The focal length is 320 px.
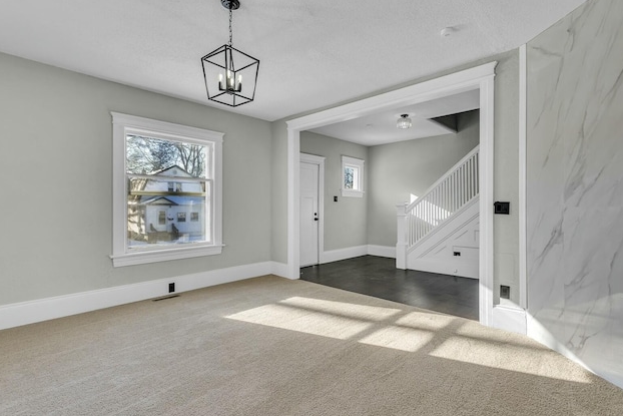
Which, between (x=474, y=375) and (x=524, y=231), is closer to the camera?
(x=474, y=375)

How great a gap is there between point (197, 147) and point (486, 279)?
396 centimetres

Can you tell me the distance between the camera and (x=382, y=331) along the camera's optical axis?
118 inches

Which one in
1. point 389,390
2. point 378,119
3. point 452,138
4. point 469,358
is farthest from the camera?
point 452,138

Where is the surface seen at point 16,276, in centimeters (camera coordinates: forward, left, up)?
(308, 286, -66)

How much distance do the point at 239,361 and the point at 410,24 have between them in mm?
2946

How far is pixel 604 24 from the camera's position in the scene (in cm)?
217

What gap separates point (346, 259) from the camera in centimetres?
709

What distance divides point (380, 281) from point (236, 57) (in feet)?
12.1

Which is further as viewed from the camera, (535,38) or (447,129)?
(447,129)

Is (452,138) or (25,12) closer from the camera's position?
(25,12)

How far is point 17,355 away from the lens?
2.49 metres

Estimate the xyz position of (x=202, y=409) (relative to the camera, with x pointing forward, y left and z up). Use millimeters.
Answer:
(1833, 625, -1157)

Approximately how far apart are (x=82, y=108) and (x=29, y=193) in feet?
3.43

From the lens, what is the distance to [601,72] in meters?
2.19

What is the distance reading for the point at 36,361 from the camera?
7.87 feet

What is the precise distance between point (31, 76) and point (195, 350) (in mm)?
3141

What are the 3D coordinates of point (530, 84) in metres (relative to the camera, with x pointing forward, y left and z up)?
(2.84, -1.93, 1.08)

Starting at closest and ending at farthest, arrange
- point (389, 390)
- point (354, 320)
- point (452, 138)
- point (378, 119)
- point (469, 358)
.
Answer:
point (389, 390)
point (469, 358)
point (354, 320)
point (378, 119)
point (452, 138)

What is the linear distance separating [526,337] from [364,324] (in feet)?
4.65

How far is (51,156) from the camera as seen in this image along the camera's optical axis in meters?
3.29

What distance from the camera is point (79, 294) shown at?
3.46 metres

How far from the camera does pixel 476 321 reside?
10.7ft
